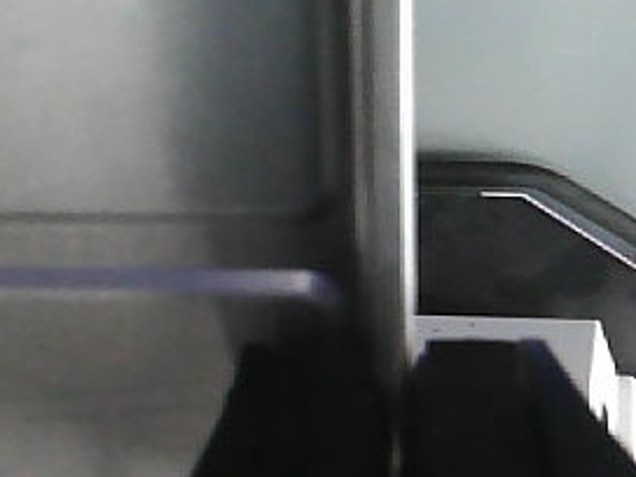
Measured in 3D, the distance from point (x=281, y=279) to point (x=590, y=50) is 0.886 m.
Measured in 3D, the distance from point (x=510, y=33) to point (x=242, y=45) is 0.907 m.
Measured in 3D, the distance from point (x=227, y=181) to point (x=169, y=143) is 0.008 m.
Relative to the camera, point (x=242, y=45) sits at a depth of 0.125 m.
